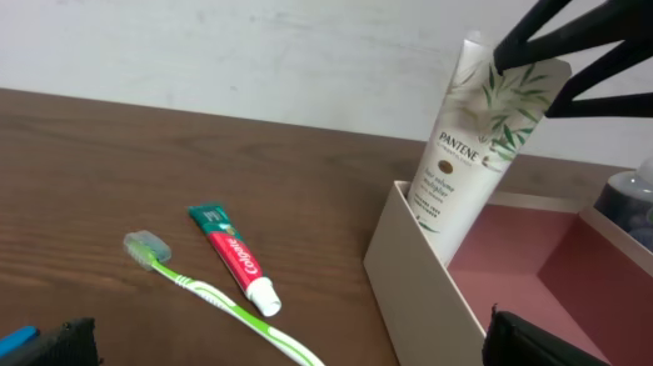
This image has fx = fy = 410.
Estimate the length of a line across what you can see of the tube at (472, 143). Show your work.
True size ≈ 5.6 cm
Endpoints: (436, 120), (508, 166)
Size in the image = √((508 - 436)² + (166 - 120)²) = 85 px
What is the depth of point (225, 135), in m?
0.55
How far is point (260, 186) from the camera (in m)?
0.46
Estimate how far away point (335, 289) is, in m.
0.34
